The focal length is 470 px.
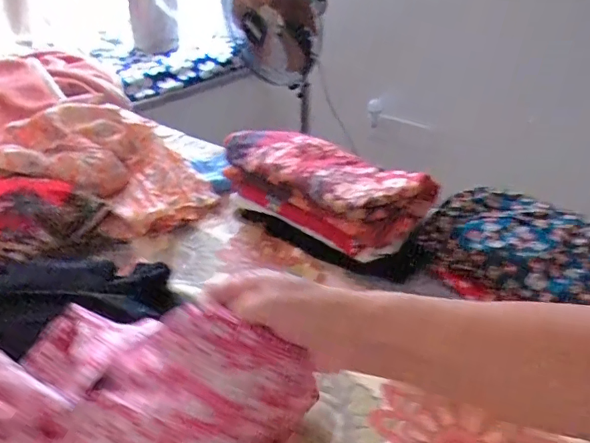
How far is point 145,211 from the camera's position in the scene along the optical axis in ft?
2.41

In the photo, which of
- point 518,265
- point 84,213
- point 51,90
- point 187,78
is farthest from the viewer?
point 187,78

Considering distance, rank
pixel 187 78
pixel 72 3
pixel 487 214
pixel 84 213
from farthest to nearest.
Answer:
pixel 72 3
pixel 187 78
pixel 84 213
pixel 487 214

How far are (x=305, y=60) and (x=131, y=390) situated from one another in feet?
3.98

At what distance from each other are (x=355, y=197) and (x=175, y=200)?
0.33 metres

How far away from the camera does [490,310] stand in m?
0.36

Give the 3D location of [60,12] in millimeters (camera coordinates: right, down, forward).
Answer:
(-921, -820, 1853)

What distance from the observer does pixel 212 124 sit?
1777 mm

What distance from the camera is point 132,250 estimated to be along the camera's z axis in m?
0.72

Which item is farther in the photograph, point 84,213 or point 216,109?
point 216,109

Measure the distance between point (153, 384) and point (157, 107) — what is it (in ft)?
4.79

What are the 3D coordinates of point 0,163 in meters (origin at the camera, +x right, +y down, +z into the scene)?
(-0.463, -0.092, 0.743)

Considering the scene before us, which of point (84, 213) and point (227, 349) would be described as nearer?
point (227, 349)

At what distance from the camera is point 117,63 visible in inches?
65.85

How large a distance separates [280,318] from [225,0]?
123.7cm

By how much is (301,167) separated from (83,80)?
865 mm

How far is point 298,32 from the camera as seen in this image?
1.30m

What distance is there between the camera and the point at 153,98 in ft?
5.19

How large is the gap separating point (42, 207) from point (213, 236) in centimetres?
24.6

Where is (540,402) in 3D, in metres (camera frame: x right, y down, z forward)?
(0.170, 0.126, 0.328)

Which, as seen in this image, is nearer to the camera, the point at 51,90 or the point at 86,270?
the point at 86,270

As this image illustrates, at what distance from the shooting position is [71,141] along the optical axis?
2.597ft

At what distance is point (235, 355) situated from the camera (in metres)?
0.34
